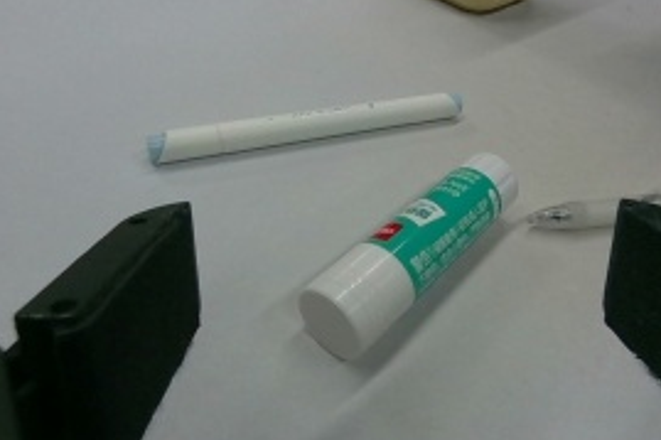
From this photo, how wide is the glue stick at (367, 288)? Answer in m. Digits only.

0.024

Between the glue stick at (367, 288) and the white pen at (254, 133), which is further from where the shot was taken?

white pen

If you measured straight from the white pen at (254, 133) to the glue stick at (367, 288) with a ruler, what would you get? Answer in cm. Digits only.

9.8

